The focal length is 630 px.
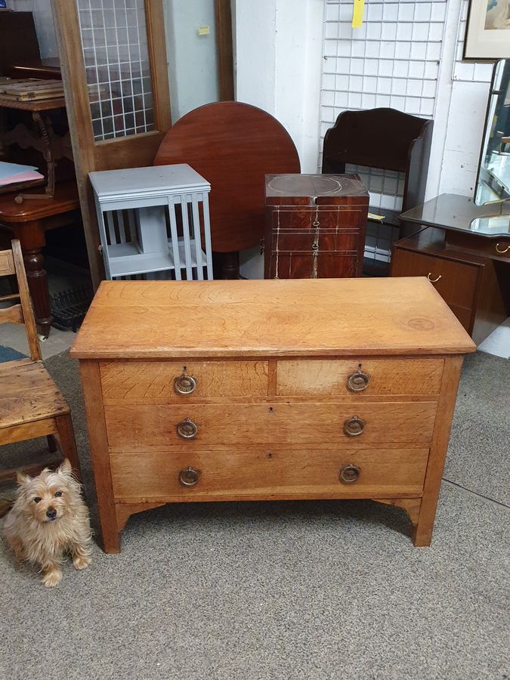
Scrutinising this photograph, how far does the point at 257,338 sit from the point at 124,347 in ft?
1.17

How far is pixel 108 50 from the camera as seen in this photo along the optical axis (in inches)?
116

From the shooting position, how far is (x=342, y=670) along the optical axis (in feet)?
5.43

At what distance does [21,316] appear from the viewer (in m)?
2.15

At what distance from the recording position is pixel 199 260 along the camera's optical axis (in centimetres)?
290

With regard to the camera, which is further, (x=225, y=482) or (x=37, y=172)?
(x=37, y=172)

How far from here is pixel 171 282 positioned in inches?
82.0

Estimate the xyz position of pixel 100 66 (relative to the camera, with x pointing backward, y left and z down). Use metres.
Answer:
(-2.94, 0.72, -1.27)

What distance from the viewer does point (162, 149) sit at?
3.07 meters

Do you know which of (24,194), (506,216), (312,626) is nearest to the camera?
(312,626)

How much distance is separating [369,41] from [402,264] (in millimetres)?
1119

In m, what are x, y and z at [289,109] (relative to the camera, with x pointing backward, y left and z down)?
(-3.29, -0.18, -1.20)

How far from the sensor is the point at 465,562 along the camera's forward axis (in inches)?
78.1

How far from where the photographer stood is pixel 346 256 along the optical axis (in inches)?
105

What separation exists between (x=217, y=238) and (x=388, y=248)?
0.89 m

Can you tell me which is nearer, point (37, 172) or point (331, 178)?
point (331, 178)

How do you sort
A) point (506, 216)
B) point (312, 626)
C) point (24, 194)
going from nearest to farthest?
point (312, 626) < point (506, 216) < point (24, 194)

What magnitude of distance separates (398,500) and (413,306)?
0.60 metres

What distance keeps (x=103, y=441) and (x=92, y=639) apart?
54 cm

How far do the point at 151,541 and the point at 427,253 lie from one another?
5.14 ft

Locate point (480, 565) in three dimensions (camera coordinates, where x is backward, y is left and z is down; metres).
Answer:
(-1.97, -0.71, 0.70)

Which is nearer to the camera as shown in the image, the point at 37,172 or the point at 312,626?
the point at 312,626

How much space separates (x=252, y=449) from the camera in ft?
6.09
